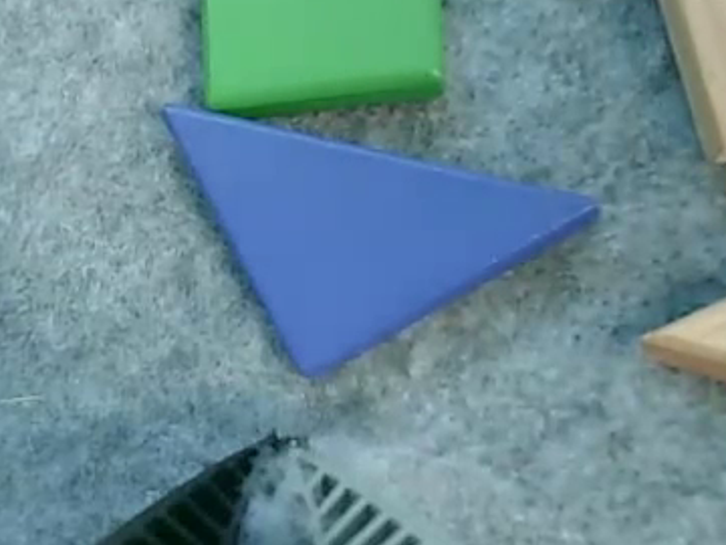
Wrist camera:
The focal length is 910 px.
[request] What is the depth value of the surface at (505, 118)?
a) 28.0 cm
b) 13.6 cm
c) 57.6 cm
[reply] b)
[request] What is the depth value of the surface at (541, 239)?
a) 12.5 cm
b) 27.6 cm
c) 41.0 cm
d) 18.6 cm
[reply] a)
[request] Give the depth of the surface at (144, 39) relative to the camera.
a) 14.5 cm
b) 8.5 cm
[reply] a)
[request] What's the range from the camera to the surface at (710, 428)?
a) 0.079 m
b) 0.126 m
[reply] b)
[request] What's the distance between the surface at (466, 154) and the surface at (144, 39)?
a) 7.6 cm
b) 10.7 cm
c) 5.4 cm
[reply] c)
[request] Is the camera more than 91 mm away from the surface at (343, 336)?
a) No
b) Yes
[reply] b)
